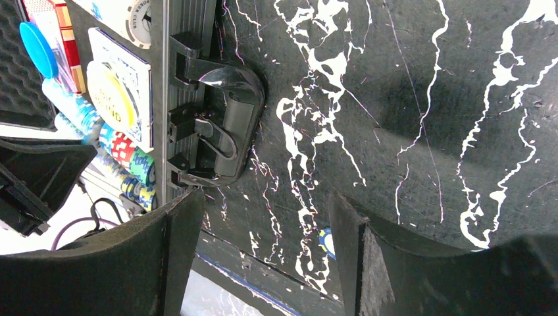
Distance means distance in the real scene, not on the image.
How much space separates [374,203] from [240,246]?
21.2cm

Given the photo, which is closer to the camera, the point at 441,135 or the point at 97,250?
the point at 97,250

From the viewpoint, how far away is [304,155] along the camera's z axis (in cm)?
23.4

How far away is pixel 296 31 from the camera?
0.19 metres

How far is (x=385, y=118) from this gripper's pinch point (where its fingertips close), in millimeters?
92

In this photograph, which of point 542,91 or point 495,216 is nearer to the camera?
point 542,91

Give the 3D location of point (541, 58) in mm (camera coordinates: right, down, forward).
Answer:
(117, -46, 126)

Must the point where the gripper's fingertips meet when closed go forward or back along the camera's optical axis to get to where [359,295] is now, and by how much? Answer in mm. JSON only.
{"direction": "back", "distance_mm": 55}

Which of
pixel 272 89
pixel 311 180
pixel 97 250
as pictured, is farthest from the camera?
pixel 311 180

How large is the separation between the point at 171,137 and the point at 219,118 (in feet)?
0.17

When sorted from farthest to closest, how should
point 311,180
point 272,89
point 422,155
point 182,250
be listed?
point 311,180
point 272,89
point 422,155
point 182,250

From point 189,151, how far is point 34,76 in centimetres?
25.0

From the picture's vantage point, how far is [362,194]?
0.22m

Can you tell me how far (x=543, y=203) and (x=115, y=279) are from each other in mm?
200

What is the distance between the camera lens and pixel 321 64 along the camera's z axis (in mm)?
188

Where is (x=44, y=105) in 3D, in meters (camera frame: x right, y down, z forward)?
(-0.325, -0.076, 0.390)

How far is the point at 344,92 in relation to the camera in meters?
0.19

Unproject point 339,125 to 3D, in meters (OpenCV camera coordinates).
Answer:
(0.042, -0.025, 0.202)

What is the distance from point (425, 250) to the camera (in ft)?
0.22

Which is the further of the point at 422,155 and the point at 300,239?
the point at 300,239

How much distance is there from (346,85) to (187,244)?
0.13m

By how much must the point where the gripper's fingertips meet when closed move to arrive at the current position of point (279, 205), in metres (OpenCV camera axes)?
(0.008, 0.026, 0.133)

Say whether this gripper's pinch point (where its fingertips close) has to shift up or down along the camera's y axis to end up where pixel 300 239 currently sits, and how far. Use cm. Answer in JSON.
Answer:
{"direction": "down", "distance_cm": 6.2}

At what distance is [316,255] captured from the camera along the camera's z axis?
0.939ft

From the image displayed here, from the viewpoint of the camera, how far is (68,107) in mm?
311

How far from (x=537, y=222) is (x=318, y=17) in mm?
172

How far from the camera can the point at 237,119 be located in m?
0.23
